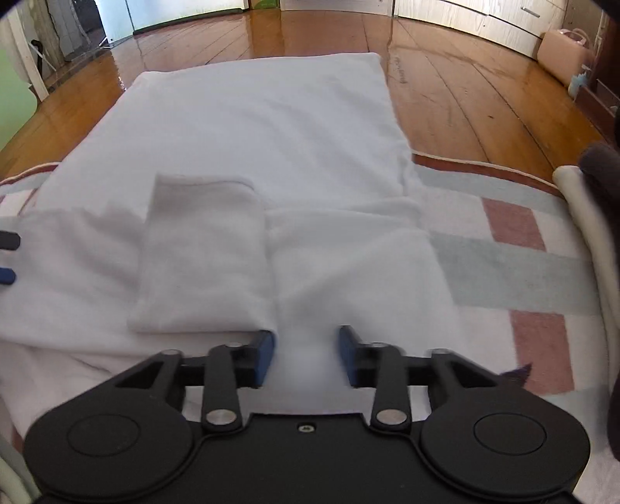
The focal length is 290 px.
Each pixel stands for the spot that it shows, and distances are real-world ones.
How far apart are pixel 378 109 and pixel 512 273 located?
26.1 cm

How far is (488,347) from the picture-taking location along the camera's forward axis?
0.563ft

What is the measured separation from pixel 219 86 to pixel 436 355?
0.502 meters

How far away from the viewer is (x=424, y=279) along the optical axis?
0.185 m

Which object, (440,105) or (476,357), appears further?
(440,105)

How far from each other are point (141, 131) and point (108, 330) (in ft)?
1.082

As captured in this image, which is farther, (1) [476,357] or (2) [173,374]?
(1) [476,357]

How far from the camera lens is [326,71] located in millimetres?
412

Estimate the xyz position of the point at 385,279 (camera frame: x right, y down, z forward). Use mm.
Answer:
(52, 6, 175)

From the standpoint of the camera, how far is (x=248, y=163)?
277 millimetres

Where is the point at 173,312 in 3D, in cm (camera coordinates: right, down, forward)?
(-7.5, 2.5, 15.5)

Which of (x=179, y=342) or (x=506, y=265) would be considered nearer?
(x=179, y=342)

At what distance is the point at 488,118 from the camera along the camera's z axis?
339mm

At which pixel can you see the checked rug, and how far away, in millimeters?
(503, 263), 205 millimeters

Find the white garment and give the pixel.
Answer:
(252, 155)

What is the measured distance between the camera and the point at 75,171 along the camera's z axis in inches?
12.65

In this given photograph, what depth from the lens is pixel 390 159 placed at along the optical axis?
270 millimetres

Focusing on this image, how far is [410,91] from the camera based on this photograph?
0.374 m

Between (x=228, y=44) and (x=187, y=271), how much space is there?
73.2 cm
